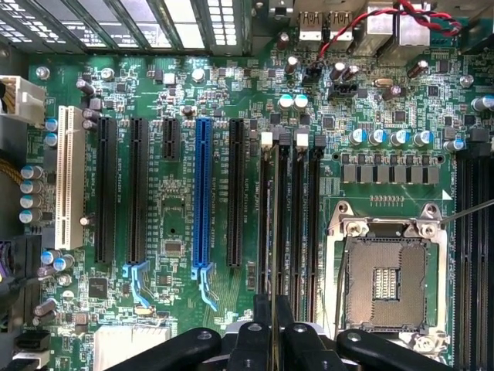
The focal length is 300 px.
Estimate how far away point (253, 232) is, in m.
0.194
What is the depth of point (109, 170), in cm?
19.0
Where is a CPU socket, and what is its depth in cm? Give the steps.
Position in the image: (386, 279)
Endpoints: (326, 266), (447, 273)
Span in pixels = √((447 − 326)² + (273 − 266)²) = 121 px
Actual span ≈ 7.8 cm
Distance = focal length × actual span / span in pixels = 300 × 7.8 / 121 = 19.3 cm
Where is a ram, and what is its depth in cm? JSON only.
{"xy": [275, 233], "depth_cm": 18.9}
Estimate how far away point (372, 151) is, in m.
0.193
